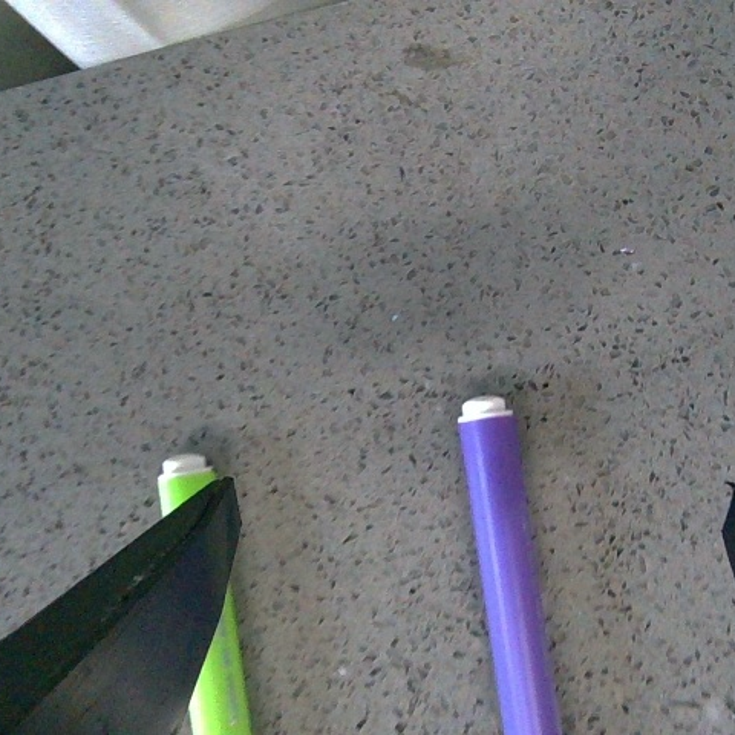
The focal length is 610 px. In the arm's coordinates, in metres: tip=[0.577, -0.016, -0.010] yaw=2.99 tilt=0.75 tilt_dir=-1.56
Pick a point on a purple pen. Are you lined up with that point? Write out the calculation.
Purple pen: pixel (506, 567)
Where the gripper would land, going straight down: (485, 507)
Offset right in the picture ≈ 0.004 m
Offset up in the picture ≈ -0.016 m
Picture right, in the arm's axes = (cos(yaw), sin(yaw)) = (cos(2.99), sin(2.99)) = (-0.989, 0.151)
Picture up, in the arm's axes = (-sin(yaw), cos(yaw)) = (-0.151, -0.989)
Move = offset right × picture right + offset up × picture up = 0.004 × (-0.989, 0.151) + (-0.016) × (-0.151, -0.989) = (-0.002, 0.016) m
New position = tip + move = (0.577, -0.016) + (-0.002, 0.016) = (0.575, 0.000) m
Distance to move = √((-0.002)² + 0.016²) = 0.016 m
Lined up (within 0.02 m)? 0.016 < 0.02, so yes
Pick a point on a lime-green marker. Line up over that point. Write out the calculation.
Lime-green marker: pixel (230, 689)
Where the gripper would land, going straight down: (485, 507)
Offset right in the picture ≈ -0.069 m
Offset up in the picture ≈ -0.050 m
Picture right, in the arm's axes = (cos(yaw), sin(yaw)) = (cos(2.99), sin(2.99)) = (-0.989, 0.151)
Picture up, in the arm's axes = (-sin(yaw), cos(yaw)) = (-0.151, -0.989)
Move = offset right × picture right + offset up × picture up = -0.069 × (-0.989, 0.151) + (-0.050) × (-0.151, -0.989) = (0.076, 0.039) m
New position = tip + move = (0.577, -0.016) + (0.076, 0.039) = (0.653, 0.023) m
Distance to move = √(0.076² + 0.039²) = 0.085 m
Lined up to begin with (within 0.02 m)? 0.085 ≥ 0.02, so no
